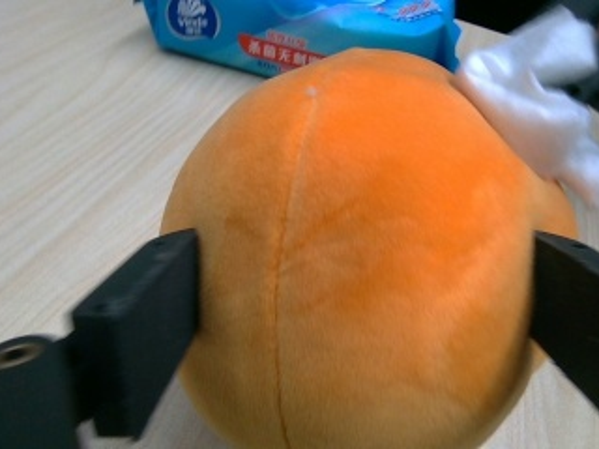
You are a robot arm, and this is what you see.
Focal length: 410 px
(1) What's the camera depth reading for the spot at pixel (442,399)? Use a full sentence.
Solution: The spot at pixel (442,399) sits 2.8 in from the camera.
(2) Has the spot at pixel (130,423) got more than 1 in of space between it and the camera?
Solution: yes
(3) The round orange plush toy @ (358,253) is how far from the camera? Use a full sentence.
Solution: Seen from the camera, the round orange plush toy @ (358,253) lies at a depth of 2.8 in.
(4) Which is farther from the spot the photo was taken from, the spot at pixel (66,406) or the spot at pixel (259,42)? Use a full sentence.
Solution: Given the spot at pixel (66,406) and the spot at pixel (259,42), the farther one from the lens is the spot at pixel (259,42).
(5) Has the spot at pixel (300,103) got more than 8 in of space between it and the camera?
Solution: no
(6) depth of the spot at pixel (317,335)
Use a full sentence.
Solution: Relative to the camera, the spot at pixel (317,335) sits at a depth of 2.8 in.
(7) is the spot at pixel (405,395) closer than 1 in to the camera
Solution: no
